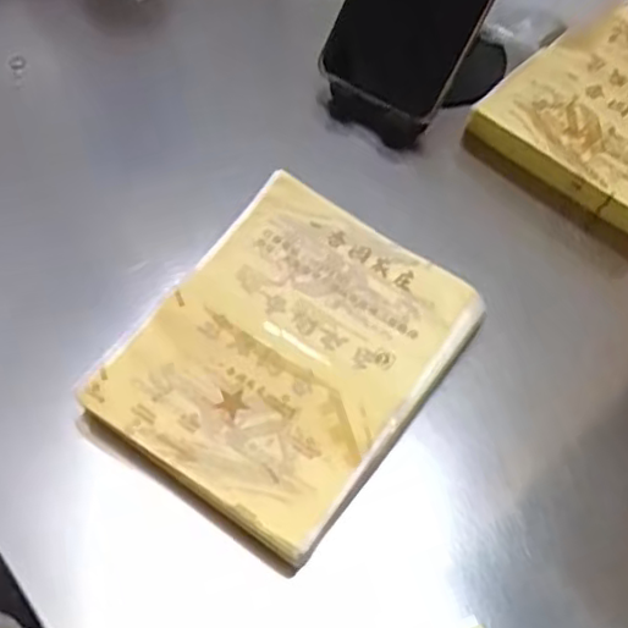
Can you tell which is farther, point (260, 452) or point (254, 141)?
point (254, 141)

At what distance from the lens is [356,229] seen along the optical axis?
400 millimetres

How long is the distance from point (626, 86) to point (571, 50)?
0.040 m

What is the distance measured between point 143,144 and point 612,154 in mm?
461

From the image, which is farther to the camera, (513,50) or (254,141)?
(254,141)

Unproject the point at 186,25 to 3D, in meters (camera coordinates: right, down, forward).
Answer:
(-0.100, -0.224, 0.614)

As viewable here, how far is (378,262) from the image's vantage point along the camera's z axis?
15.45 inches

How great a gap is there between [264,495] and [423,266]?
0.145m

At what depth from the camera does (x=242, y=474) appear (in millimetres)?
324

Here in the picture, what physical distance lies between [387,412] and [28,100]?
0.511m

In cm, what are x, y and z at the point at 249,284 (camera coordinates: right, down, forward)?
(-3.2, -1.4, 37.7)

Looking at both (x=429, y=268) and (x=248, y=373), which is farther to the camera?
(x=429, y=268)

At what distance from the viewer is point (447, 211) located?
0.454 metres

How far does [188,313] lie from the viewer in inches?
14.27

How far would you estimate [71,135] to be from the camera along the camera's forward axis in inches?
28.95

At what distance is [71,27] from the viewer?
2.004ft

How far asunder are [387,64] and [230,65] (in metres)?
0.221

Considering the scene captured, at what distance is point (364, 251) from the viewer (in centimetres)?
39.5

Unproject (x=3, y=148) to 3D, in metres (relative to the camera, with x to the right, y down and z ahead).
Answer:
(-0.313, -0.165, 0.774)

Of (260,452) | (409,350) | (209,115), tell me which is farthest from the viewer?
(209,115)

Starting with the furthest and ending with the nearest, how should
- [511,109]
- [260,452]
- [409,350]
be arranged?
1. [511,109]
2. [409,350]
3. [260,452]

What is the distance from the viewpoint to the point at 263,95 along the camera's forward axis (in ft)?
2.338

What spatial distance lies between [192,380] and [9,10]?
39.5 cm
